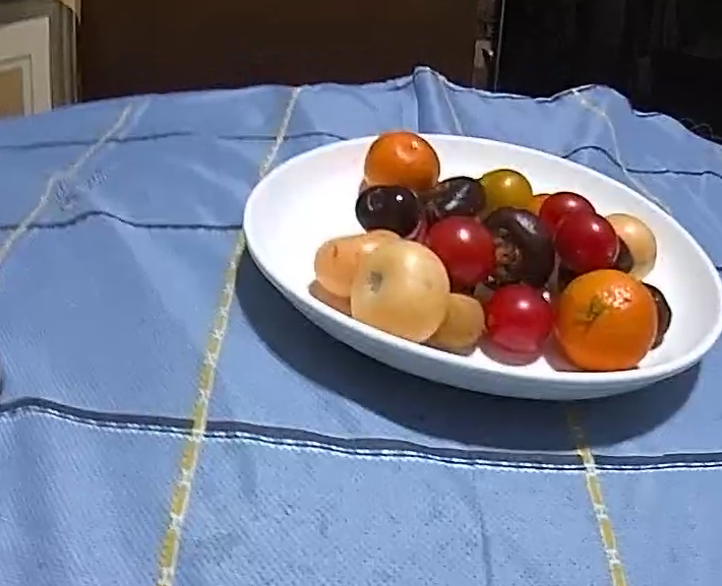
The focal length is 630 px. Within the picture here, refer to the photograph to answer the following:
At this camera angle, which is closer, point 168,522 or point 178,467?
point 168,522

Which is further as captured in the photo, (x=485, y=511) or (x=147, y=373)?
(x=147, y=373)

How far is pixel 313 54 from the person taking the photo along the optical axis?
49.74 inches

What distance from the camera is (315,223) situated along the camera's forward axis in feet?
1.174

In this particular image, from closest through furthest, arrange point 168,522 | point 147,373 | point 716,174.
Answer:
point 168,522
point 147,373
point 716,174

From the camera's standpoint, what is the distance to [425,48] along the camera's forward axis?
4.185ft

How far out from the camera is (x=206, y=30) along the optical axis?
120.9 cm

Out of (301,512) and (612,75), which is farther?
(612,75)

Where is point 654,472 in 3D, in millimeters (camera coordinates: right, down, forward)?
(124, 69, 233)

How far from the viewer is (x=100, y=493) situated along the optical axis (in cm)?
20.6

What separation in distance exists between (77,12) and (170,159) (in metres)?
0.927

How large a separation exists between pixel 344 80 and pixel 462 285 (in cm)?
113.0

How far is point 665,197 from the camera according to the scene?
47.9cm

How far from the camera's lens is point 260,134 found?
0.511 meters

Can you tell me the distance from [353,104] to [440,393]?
0.396 m

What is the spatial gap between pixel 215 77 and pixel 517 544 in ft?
4.102

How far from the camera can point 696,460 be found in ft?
0.787

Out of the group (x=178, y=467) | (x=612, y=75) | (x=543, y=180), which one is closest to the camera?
(x=178, y=467)

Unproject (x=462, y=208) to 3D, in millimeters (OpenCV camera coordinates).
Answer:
(55, -47, 340)

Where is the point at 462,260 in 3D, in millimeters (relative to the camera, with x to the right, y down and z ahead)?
(42, -14, 262)

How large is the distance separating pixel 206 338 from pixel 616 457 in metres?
0.188

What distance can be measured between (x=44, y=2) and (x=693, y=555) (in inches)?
54.38

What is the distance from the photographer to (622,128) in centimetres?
59.0
